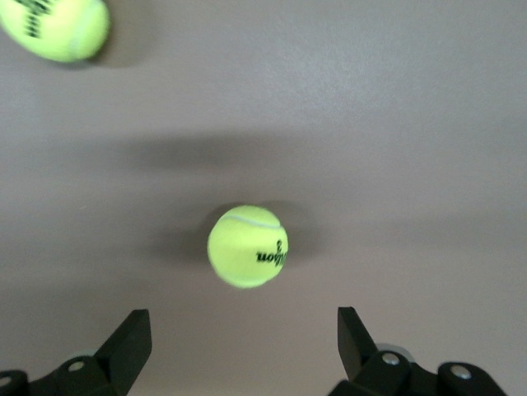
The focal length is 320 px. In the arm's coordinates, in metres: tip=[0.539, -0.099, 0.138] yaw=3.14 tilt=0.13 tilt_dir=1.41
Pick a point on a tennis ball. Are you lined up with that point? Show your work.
Tennis ball: at (248, 247)
Where the gripper would land: (252, 247)
Error right in the image: about -0.004 m
Error up in the image: about 0.000 m
Image right, in the arm's axes = (cos(yaw), sin(yaw)) = (cos(3.14), sin(3.14)) = (-1.000, 0.002)
Image up, in the arm's axes = (-sin(yaw), cos(yaw)) = (-0.002, -1.000)
Move = error right * image right + error up * image up = -0.004 * (-1.000, 0.002) + 0.000 * (-0.002, -1.000) = (0.004, 0.000) m
New position = tip + move = (0.539, -0.099) + (0.004, 0.000) = (0.543, -0.099) m
Distance to move = sqrt(0.004^2 + 0.000^2) = 0.004 m
Lined up (within 0.02 m)? 0.004 < 0.02, so yes
